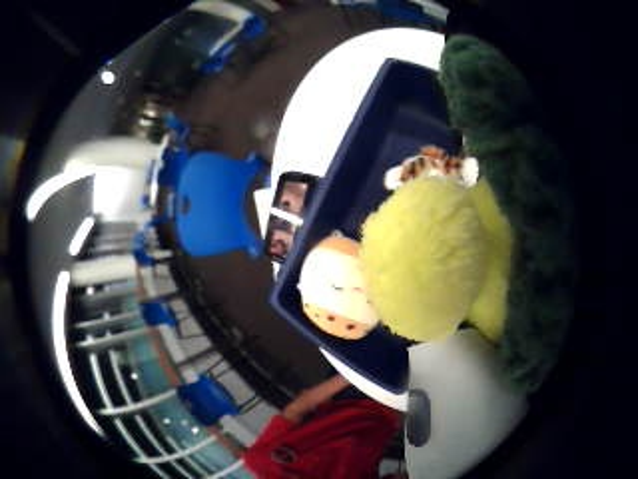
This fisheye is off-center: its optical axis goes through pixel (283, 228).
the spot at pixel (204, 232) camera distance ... 0.63 m
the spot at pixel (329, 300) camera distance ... 0.18 m
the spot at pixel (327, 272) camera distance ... 0.18 m
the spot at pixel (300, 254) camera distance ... 0.21 m
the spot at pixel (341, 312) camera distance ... 0.17 m
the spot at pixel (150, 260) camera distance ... 2.15 m
